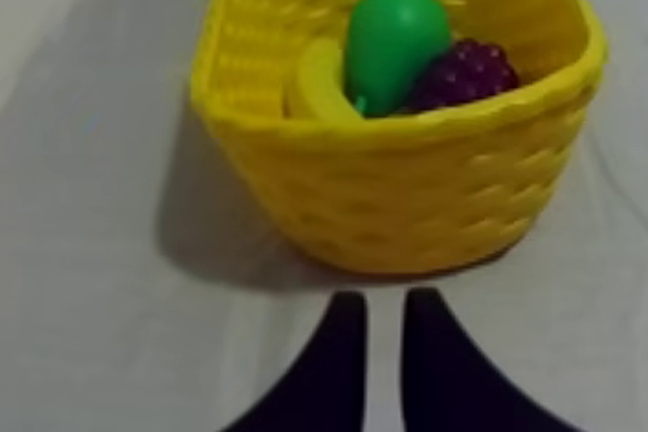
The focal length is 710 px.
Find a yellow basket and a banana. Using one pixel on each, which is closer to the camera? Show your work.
Yellow basket: pixel (393, 181), depth ≈ 27.5 cm
Banana: pixel (316, 85), depth ≈ 39.9 cm
Compare the depths: 27.5 < 39.9
Answer: yellow basket
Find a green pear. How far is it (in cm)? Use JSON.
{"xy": [393, 43], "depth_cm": 40.5}
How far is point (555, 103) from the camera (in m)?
0.267
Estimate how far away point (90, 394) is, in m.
0.304
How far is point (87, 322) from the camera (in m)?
0.339
